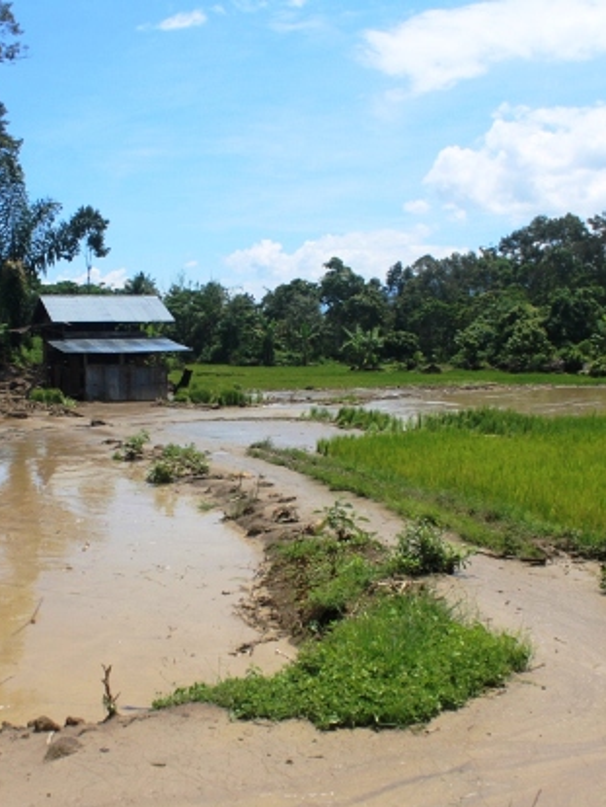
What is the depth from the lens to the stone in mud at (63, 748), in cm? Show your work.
Opposite edges: (44, 756), (82, 743)
Actual size parallel to the image plane ~ 19.4 cm
Size in pixels = sqrt((82 - 44)**2 + (756 - 743)**2) = 40 px
Focal length ~ 840 px
Distance = focal length * actual size / size in pixels = 840 * 19.4 / 40 = 407.4 cm
